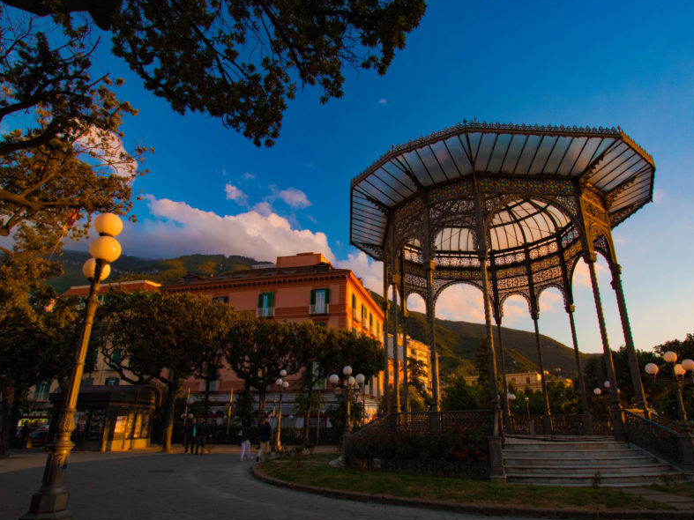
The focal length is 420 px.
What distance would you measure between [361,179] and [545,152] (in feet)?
18.5

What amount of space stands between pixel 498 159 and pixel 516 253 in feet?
24.2

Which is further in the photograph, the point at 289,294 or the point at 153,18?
the point at 289,294

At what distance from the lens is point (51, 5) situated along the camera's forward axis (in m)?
4.70

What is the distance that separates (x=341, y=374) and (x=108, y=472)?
19.5 metres

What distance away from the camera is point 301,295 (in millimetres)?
35767

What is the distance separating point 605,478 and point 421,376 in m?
53.7

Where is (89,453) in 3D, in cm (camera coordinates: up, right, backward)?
(-830, -1092, -1903)

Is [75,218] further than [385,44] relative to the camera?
Yes

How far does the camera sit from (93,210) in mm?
10113

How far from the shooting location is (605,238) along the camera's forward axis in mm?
13172

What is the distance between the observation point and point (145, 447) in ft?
77.3

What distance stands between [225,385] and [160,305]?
1338 centimetres

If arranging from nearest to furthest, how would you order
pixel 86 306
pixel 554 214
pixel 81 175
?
pixel 86 306 < pixel 81 175 < pixel 554 214

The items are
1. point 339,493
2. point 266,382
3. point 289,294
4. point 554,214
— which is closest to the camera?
point 339,493

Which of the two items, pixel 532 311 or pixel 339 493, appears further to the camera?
pixel 532 311

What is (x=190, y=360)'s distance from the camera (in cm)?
2432

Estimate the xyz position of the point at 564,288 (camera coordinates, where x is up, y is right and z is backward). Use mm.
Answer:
(-1174, 8928, -16538)

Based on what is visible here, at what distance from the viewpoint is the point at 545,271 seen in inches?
688

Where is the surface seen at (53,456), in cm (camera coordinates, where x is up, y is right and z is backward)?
(-223, -329, -505)

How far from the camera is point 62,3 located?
483 centimetres

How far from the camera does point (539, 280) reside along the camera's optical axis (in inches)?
694

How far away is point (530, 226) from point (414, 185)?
23.1 feet
